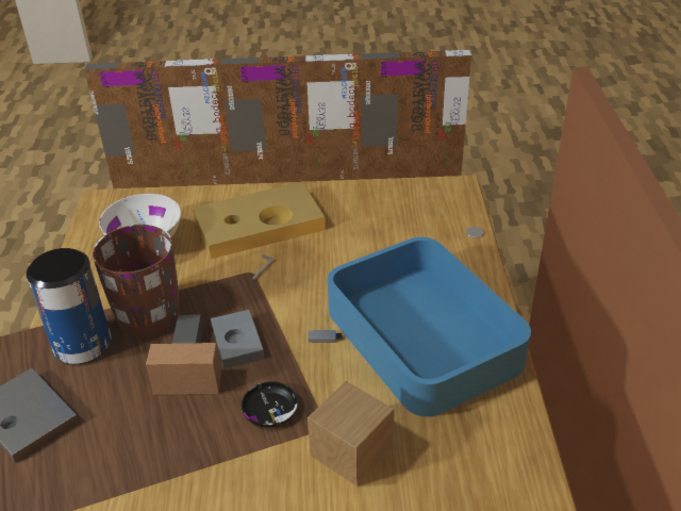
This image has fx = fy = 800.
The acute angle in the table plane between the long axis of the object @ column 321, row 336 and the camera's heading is 88°.
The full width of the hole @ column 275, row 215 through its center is 4 cm.
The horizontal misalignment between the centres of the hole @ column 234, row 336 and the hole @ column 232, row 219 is 22 cm.
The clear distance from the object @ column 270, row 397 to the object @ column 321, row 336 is 8 cm.
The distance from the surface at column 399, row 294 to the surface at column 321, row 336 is 12 cm.
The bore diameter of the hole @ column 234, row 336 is 2 cm.
